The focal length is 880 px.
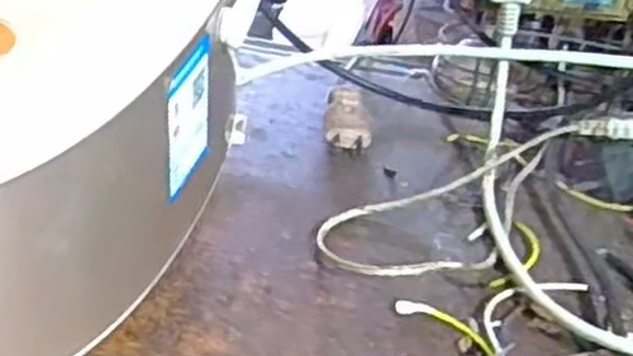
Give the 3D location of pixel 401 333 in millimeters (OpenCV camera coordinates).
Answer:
(42, 78, 455)

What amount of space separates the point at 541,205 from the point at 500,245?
2.17 inches

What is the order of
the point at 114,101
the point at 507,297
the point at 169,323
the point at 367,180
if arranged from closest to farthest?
the point at 114,101
the point at 169,323
the point at 507,297
the point at 367,180

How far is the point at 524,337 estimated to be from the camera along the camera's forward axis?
0.46m

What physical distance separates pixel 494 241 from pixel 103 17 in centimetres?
27.5

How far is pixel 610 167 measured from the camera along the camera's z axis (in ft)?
1.84

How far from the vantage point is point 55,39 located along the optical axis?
0.33 m

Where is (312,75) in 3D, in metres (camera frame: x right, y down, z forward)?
(-0.004, -0.078, 0.674)

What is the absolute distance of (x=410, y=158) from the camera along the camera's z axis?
59.5cm

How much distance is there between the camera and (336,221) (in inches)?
20.43

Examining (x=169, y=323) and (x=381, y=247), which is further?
(x=381, y=247)

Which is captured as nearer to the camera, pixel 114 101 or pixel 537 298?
pixel 114 101

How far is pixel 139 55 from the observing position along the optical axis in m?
0.34

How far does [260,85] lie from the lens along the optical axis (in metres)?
0.66

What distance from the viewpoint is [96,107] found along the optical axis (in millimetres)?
311

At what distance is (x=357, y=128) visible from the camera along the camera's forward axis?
584 millimetres

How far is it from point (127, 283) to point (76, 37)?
0.11 m

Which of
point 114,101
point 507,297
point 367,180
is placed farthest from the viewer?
point 367,180

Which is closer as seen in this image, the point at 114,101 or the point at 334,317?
the point at 114,101

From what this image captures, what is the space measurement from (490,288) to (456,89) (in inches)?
8.43

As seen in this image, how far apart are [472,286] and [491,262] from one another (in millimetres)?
26

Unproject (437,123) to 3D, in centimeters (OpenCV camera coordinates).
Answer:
(8.2, -3.8, 63.2)

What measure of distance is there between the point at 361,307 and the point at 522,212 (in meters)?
0.14
